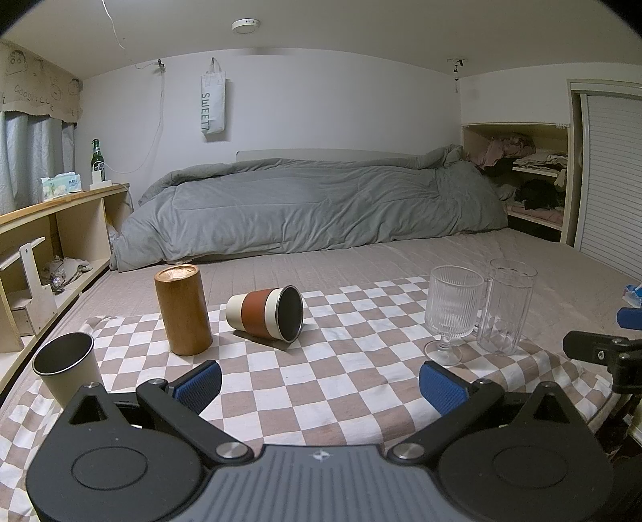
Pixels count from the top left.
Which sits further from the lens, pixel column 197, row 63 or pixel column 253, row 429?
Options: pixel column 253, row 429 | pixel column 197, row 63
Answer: pixel column 197, row 63
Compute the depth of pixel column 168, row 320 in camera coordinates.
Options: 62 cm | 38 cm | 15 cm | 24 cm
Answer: 38 cm
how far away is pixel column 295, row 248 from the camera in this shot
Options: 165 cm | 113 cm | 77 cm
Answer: 113 cm
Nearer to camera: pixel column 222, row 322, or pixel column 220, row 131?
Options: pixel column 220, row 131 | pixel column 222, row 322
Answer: pixel column 222, row 322
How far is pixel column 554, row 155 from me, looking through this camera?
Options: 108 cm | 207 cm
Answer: 108 cm
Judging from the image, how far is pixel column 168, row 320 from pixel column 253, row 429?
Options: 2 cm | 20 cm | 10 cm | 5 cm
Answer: 20 cm
